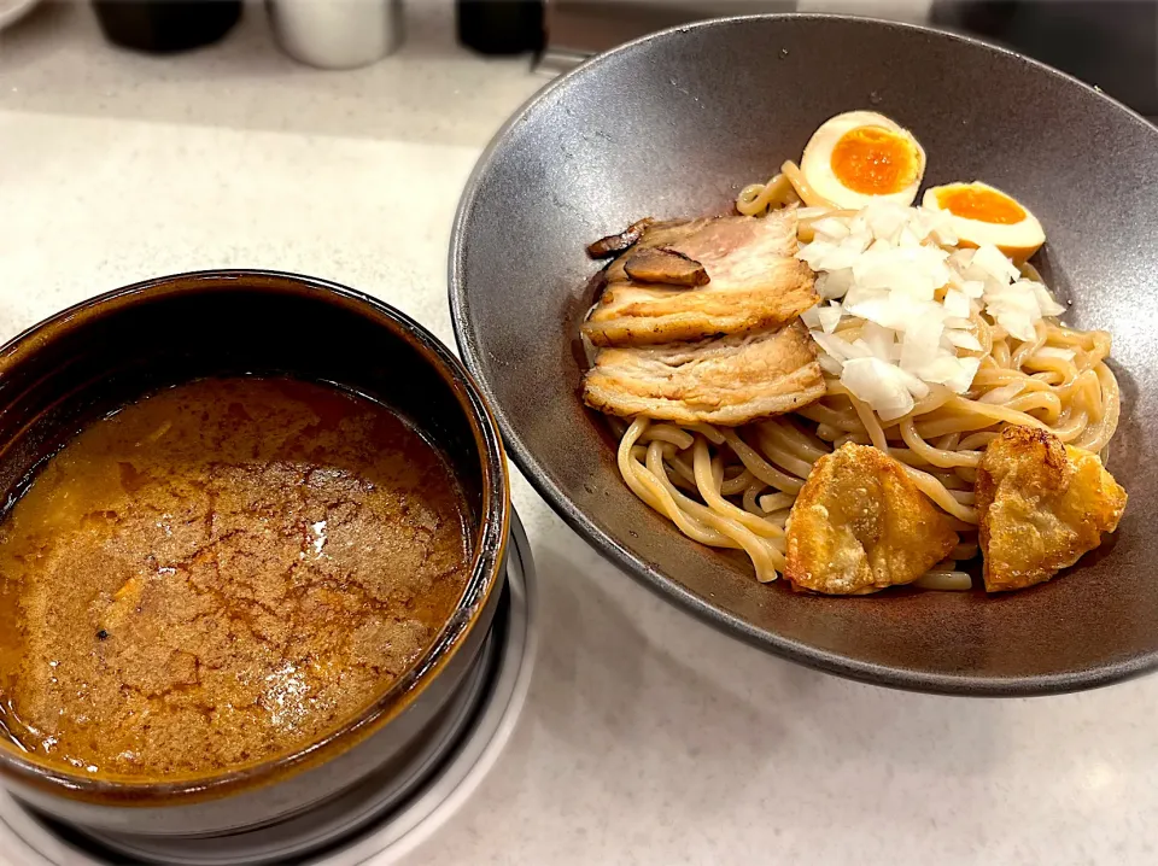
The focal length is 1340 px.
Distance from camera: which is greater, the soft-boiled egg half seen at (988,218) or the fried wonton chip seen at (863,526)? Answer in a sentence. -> Comparing how far the soft-boiled egg half seen at (988,218) and the fried wonton chip seen at (863,526) are from the camera, the farther is the soft-boiled egg half.
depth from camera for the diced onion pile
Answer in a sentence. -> The camera sees the diced onion pile at a depth of 468 mm.
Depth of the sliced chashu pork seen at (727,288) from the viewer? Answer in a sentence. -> Measured from the camera, the sliced chashu pork seen at (727,288) is 472 mm away.
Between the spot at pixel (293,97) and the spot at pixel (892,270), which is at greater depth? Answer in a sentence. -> Of the spot at pixel (293,97) and the spot at pixel (892,270), the one sitting further away is the spot at pixel (293,97).
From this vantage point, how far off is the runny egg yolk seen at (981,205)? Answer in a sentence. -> In camera coordinates, the runny egg yolk seen at (981,205) has a depth of 524 mm.
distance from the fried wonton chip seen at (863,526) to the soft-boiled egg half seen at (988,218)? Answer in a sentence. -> A string stretched from the fried wonton chip seen at (863,526) to the soft-boiled egg half seen at (988,218) would measure 162 mm.
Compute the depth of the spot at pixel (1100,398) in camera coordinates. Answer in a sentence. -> In this image, the depth of the spot at pixel (1100,398) is roughly 482 mm.
